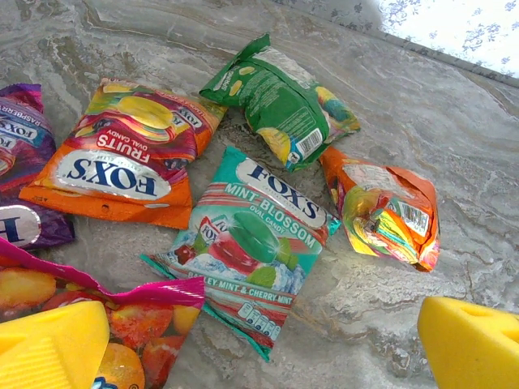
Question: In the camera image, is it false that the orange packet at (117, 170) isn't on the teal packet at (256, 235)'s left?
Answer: yes

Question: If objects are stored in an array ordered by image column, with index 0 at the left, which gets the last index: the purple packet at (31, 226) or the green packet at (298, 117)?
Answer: the green packet

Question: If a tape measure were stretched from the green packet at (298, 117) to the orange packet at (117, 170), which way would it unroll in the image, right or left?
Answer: left

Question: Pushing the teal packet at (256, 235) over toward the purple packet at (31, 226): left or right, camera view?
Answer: left

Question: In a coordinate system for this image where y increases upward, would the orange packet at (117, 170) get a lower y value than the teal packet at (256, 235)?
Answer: no

